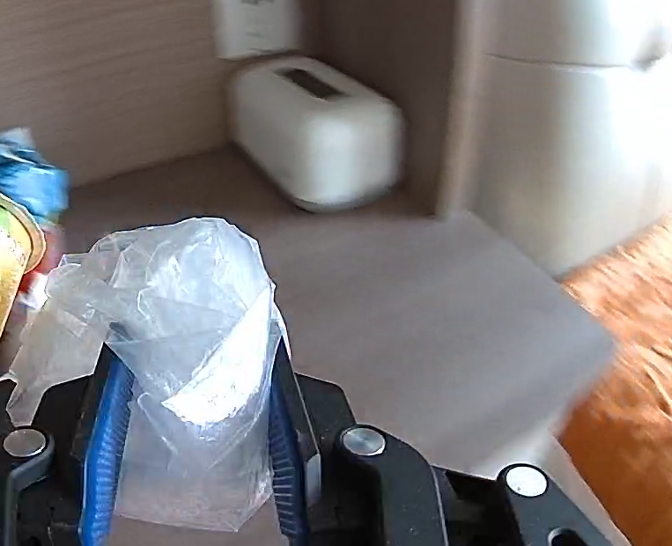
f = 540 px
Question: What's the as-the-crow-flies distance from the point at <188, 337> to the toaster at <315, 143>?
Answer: about 0.361m

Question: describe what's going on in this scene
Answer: a black gripper with blue pads is holding some crumpled see-through material over a wood-look surface. a white rounded appliance sits in the back corner, with some colourful packaging off to the left. on the right there's a pale piece of furniture or similar and something orange and fuzzy-looking below.

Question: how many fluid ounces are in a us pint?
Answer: 16 fluid ounces

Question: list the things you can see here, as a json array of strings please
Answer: ["gripper", "clear crumpled plastic", "white rounded box with a dark slot on top", "blue crinkly wrapper", "yellow round-rimmed container", "wooden surface", "white wall plate", "orange fabric or rug"]

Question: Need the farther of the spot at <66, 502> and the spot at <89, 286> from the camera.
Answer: the spot at <89, 286>

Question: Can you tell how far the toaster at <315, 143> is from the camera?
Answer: about 0.447m

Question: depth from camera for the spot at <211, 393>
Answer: about 0.103m

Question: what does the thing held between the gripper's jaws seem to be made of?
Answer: thin clear plastic

